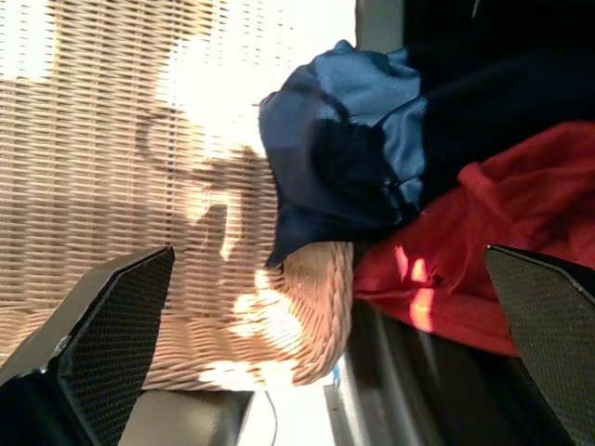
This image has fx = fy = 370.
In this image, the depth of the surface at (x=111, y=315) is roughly 74 millimeters.
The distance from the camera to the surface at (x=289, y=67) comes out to 271 millimeters.
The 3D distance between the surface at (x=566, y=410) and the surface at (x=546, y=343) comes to 14 millimeters.
